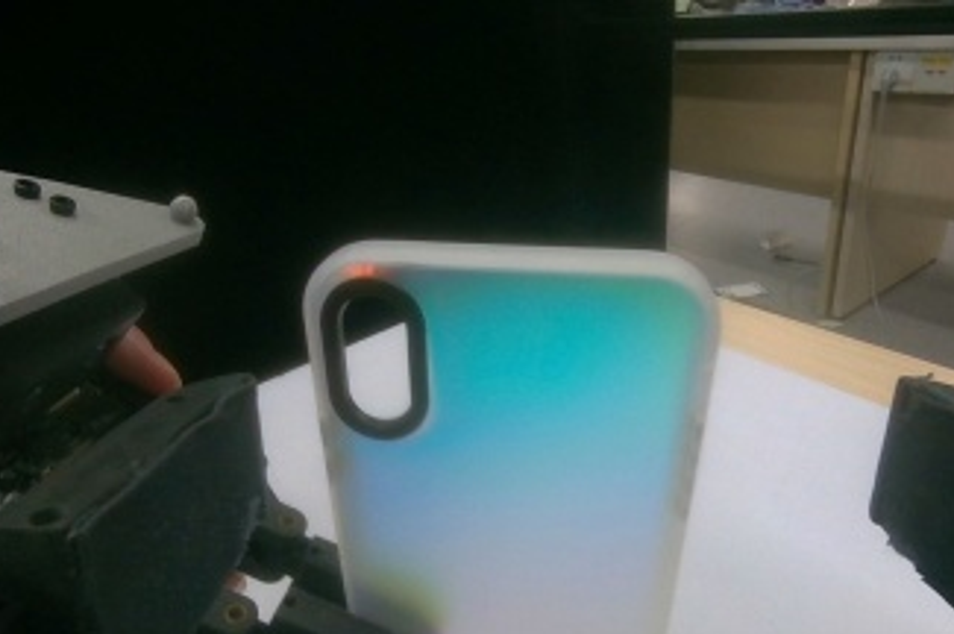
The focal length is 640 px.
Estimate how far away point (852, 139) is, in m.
1.49
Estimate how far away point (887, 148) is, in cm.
145.4
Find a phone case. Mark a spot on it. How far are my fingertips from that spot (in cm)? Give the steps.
Where the fingertips would meet: pixel (558, 390), depth ~ 11.2 cm
Phone case: pixel (509, 491), depth ~ 12.5 cm
Forward = object depth - fingertip depth = 12.5 - 11.2 = 1.3 cm
Right of the fingertips ~ -0.9 cm
Down from the fingertips ~ 2.1 cm
Distance = sqrt(forward**2 + right**2 + down**2) = sqrt(1.3**2 + (-0.9)**2 + 2.1**2) = 2.6 cm
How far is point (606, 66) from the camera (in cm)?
134.3
